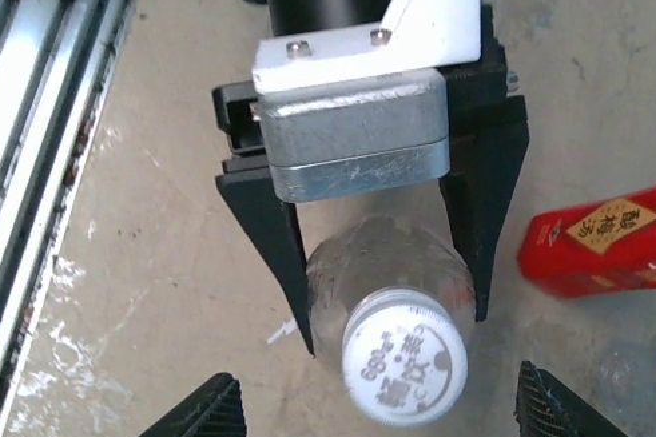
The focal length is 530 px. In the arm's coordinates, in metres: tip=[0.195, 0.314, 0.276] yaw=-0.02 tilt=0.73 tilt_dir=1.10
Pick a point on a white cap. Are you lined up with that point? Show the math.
White cap: at (402, 348)
Going straight down, the gripper lands at: (338, 378)
Offset right in the image ≈ 0.014 m
Offset up in the image ≈ 0.006 m
Image right, in the arm's axes = (cos(yaw), sin(yaw)) = (cos(-0.02), sin(-0.02)) = (1.000, -0.020)
Image up, in the arm's axes = (-sin(yaw), cos(yaw)) = (0.020, 1.000)
Move = offset right * image right + offset up * image up = 0.014 * (1.000, -0.020) + 0.006 * (0.020, 1.000) = (0.014, 0.006) m
Target = tip + move = (0.195, 0.314) + (0.014, 0.006) = (0.209, 0.320) m
Distance to move = sqrt(0.014^2 + 0.006^2) = 0.015 m
Lined up (within 0.02 m)? 0.015 < 0.02, so yes
